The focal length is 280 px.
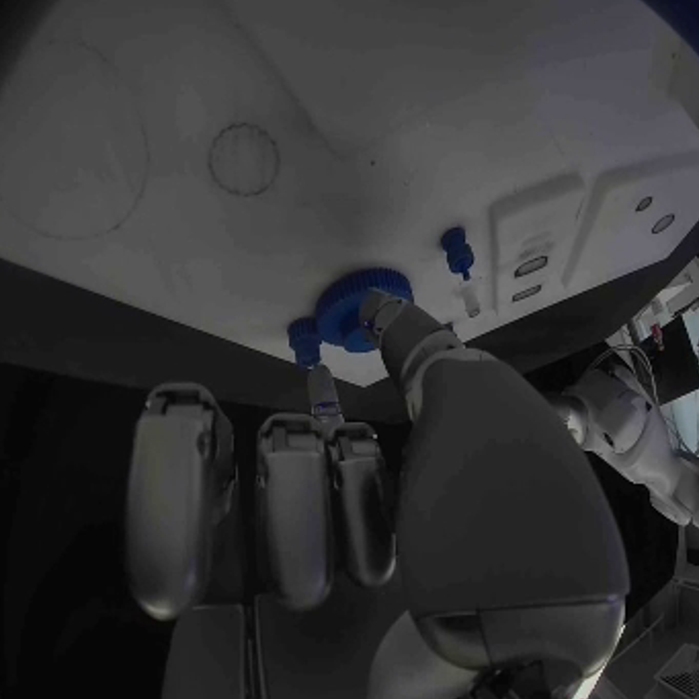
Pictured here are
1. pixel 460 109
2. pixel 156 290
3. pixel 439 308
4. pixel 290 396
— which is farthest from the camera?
pixel 290 396

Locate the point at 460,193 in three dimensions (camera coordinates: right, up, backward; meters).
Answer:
(0.047, 0.057, -0.111)

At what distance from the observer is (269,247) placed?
0.381ft

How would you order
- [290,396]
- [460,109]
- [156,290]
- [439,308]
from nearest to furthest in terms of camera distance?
[460,109], [156,290], [439,308], [290,396]

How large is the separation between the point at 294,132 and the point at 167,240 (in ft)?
0.193

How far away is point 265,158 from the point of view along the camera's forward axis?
8.4 centimetres

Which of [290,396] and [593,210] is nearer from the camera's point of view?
[593,210]

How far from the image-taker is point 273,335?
175 mm

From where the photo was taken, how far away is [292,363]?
0.216m

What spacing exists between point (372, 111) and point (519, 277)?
0.149m

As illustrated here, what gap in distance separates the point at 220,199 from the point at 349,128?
0.049 m

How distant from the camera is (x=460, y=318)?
22.5cm

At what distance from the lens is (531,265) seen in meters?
0.157

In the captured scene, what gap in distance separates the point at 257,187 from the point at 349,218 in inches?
1.56

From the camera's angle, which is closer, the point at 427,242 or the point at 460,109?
the point at 460,109

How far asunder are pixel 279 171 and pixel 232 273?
49 millimetres

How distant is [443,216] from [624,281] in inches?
11.00

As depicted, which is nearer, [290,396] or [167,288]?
[167,288]

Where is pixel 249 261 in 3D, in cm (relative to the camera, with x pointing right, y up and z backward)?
(-4.5, 3.2, -12.0)

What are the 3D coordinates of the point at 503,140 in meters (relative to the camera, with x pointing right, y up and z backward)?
(0.057, 0.069, -0.088)

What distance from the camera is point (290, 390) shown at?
0.264m

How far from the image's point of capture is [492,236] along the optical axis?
0.441 ft

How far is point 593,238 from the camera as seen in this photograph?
0.442 feet
